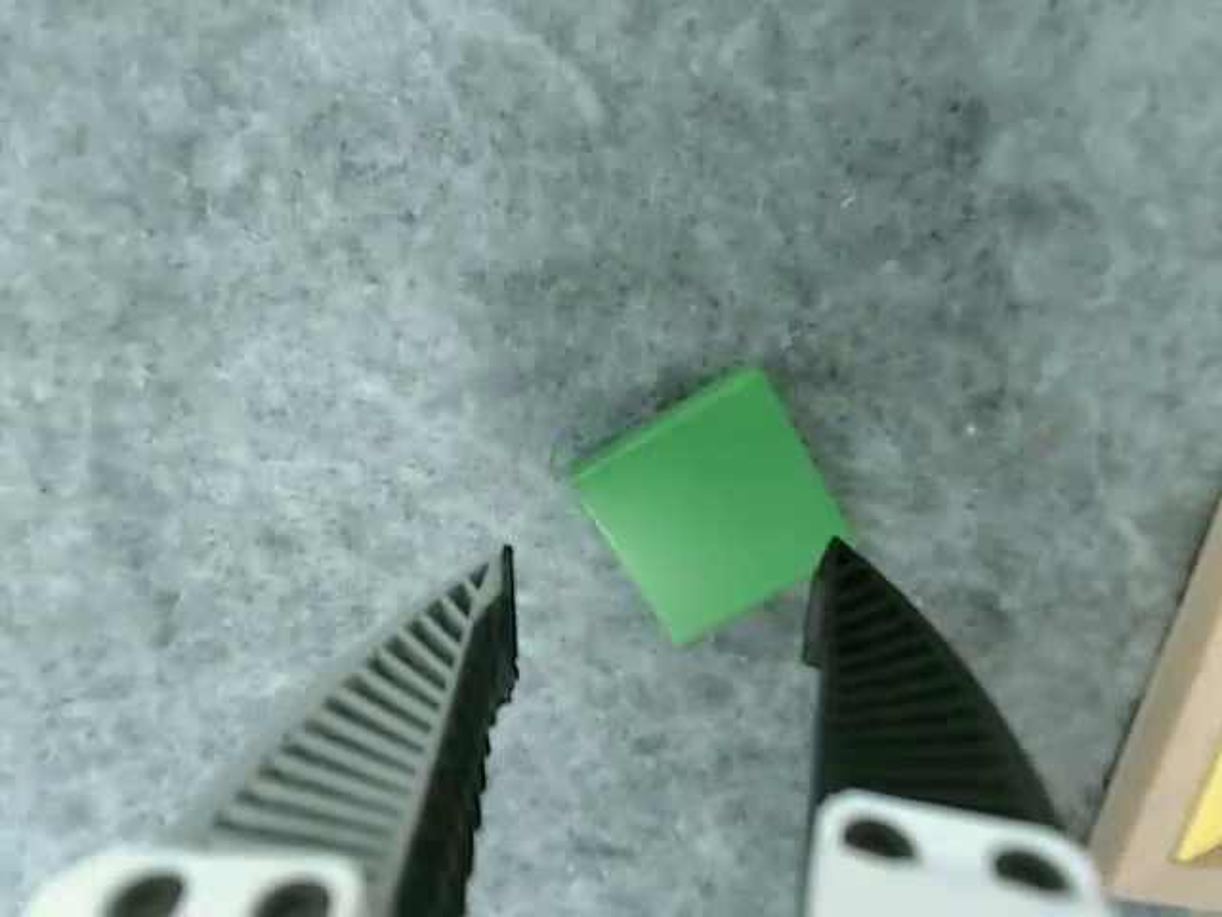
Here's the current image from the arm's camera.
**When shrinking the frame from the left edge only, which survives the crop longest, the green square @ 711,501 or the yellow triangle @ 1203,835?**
The yellow triangle.

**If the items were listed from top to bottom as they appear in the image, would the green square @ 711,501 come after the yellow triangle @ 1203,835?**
No.

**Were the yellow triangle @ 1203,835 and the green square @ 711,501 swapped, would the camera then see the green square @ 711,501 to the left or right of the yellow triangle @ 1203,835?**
Right.

